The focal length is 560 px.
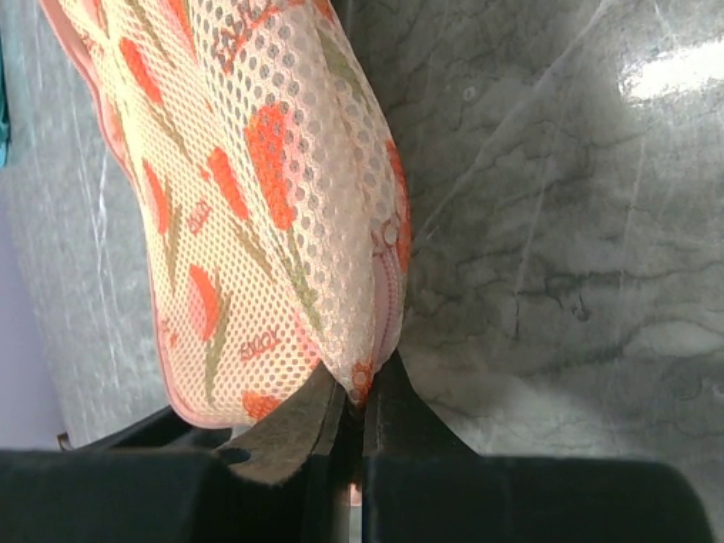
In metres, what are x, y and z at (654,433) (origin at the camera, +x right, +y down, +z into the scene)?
(0.065, 0.036, 0.121)

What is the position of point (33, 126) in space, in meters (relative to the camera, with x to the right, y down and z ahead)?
(-0.279, -0.124, 0.486)

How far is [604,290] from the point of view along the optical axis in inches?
4.86

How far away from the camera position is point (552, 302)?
134mm

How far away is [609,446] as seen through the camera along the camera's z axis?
0.13 metres

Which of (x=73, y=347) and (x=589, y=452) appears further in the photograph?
(x=73, y=347)

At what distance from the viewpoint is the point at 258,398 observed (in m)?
0.18

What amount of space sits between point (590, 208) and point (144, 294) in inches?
12.08

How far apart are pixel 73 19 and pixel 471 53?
0.17 meters

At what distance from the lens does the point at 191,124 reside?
0.565 ft

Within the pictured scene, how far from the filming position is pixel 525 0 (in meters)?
0.12

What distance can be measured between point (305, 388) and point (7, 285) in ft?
2.48

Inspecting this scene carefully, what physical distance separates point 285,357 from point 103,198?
0.27 meters

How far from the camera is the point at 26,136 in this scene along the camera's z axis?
1.682ft

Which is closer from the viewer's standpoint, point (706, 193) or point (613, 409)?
point (706, 193)

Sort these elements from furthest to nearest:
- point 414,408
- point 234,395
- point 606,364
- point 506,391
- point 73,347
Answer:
1. point 73,347
2. point 234,395
3. point 506,391
4. point 606,364
5. point 414,408

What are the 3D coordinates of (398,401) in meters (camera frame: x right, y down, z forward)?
(0.006, 0.023, 0.098)

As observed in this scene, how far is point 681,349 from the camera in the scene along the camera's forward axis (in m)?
0.11

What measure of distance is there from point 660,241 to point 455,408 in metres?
0.08

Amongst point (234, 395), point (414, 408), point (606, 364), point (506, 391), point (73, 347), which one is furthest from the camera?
point (73, 347)

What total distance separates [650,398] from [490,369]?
44 mm

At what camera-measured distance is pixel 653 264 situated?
0.11 metres

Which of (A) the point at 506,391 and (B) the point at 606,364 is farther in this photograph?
(A) the point at 506,391
